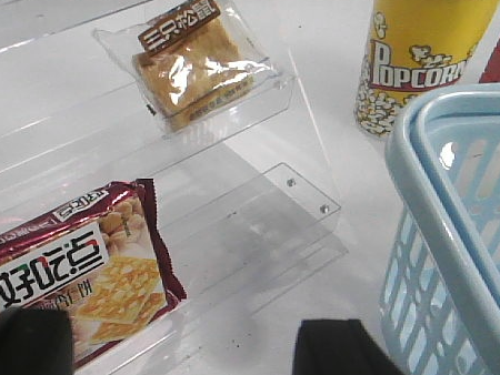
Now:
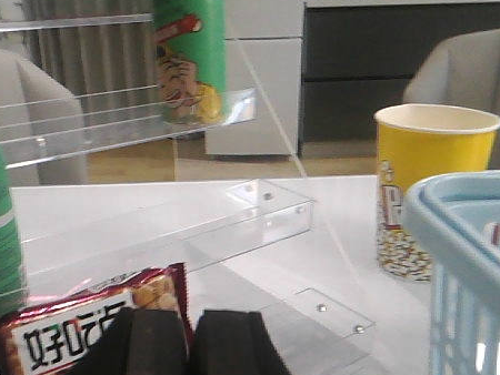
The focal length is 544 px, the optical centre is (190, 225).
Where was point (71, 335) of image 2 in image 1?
[40, 271]
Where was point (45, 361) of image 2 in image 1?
[17, 298]
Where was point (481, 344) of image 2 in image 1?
[439, 289]
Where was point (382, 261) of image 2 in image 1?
[360, 117]
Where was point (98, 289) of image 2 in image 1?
[64, 215]
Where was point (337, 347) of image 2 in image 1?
[304, 223]
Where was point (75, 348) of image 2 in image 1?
[45, 282]
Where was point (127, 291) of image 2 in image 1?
[94, 221]
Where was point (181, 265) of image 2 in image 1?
[150, 181]
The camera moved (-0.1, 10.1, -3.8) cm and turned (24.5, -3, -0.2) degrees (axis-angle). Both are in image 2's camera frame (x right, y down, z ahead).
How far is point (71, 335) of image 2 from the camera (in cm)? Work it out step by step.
Same point in image 1: (40, 271)
Lens distortion: small
Corrected for the turn = (40, 271) rotated by (-24.5, 3, 0.2) degrees = (51, 527)
Parallax in y = 527 - 335 = 192 px
Pixels from centre = 527 - 225 = 302 px
Depth = (focal length * move down - pixels from centre * move ahead) / parallax = (544 * 10.1 - 302 * (-3.8)) / 192 = (5494.4 - (-1147.6)) / 192 = 6642 / 192 = 34.6 cm
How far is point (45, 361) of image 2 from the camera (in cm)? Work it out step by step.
Same point in image 1: (17, 298)
Lens distortion: small
Corrected for the turn = (17, 298) rotated by (-24.5, 3, 0.2) degrees = (21, 562)
Parallax in y = 562 - 361 = 201 px
Pixels from centre = 562 - 225 = 337 px
Depth = (focal length * move down - pixels from centre * move ahead) / parallax = (544 * 10.1 - 337 * (-3.8)) / 201 = (5494.4 - (-1280.6)) / 201 = 6775 / 201 = 33.7 cm
